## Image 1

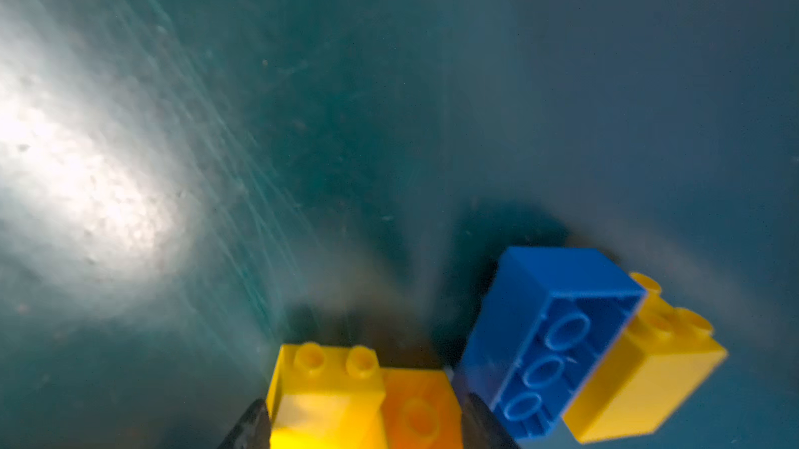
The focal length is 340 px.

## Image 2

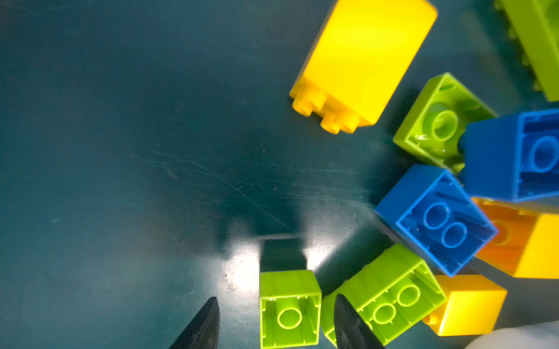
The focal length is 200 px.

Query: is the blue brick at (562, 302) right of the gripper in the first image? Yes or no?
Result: yes
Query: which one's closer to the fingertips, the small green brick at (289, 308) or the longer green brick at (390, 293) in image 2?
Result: the small green brick
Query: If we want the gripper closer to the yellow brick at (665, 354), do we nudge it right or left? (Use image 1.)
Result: right
